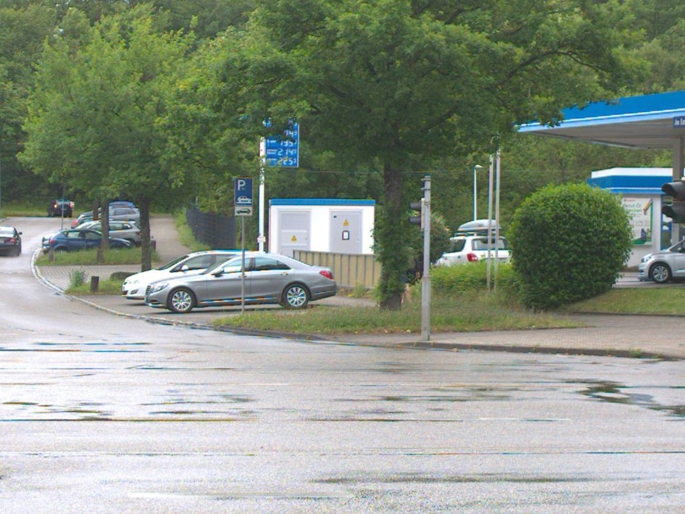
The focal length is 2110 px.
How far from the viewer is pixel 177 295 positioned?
55.1 metres

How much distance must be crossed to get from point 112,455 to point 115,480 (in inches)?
84.1

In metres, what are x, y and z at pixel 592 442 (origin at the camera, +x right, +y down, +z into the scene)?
(2.15, 1.59, 18.21)

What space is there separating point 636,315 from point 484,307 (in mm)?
3614

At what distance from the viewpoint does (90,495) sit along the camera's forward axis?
44.9ft

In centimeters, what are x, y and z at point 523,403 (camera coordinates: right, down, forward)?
(194, 156, 2273)

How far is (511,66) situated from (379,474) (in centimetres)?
3035

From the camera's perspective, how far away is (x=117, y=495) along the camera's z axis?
45.1 feet

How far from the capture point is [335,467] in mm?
15639

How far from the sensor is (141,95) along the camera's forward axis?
66.6 m

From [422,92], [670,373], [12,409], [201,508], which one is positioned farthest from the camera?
[422,92]

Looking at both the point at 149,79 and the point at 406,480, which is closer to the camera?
the point at 406,480

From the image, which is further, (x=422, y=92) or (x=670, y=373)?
(x=422, y=92)

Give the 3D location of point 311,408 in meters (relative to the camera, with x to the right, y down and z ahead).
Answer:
(-0.32, 1.56, 21.86)

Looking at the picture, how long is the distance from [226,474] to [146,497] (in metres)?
1.64

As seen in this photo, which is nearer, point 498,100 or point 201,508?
point 201,508

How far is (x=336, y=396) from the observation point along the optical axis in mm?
23669

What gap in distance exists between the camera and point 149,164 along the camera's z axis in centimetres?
6743

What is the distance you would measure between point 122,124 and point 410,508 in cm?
5513

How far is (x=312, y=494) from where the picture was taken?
14.0m

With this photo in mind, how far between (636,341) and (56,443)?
71.9 feet

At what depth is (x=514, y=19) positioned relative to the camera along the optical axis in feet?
145

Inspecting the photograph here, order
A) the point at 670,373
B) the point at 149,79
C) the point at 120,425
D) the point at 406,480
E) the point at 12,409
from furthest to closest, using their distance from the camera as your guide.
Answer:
the point at 149,79 → the point at 670,373 → the point at 12,409 → the point at 120,425 → the point at 406,480
